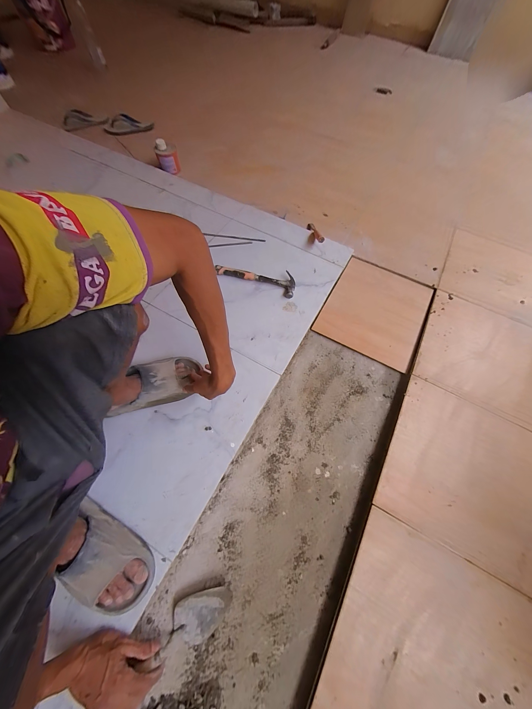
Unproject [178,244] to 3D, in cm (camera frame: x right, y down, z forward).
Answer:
(-10.8, -13.5, 29.4)

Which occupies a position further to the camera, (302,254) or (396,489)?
(302,254)

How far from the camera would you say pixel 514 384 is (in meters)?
0.743

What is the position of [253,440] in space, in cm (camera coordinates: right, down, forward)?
(-3.7, 24.7, 68.4)

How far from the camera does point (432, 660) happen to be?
0.483 m

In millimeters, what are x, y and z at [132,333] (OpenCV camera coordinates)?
(-135, -21, 242)

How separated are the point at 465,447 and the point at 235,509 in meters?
0.643

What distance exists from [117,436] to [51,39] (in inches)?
106.10

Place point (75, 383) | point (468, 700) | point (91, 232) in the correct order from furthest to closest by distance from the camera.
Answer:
point (468, 700) → point (75, 383) → point (91, 232)

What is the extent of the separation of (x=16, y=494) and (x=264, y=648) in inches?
22.96

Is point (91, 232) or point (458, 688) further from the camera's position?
point (458, 688)

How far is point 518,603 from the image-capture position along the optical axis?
526mm

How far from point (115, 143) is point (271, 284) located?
4.203ft

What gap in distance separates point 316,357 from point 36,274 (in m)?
0.723

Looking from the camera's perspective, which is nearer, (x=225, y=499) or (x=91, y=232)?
(x=91, y=232)

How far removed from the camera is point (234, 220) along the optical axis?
983mm

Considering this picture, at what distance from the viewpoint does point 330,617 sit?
0.521 meters

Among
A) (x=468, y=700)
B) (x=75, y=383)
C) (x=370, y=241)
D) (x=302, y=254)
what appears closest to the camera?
(x=75, y=383)

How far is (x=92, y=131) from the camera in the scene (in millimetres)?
1286

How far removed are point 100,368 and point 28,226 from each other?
175 millimetres

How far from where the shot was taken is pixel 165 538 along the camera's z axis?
0.538 m

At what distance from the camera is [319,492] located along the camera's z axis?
63.4cm

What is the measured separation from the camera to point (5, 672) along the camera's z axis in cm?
20.4
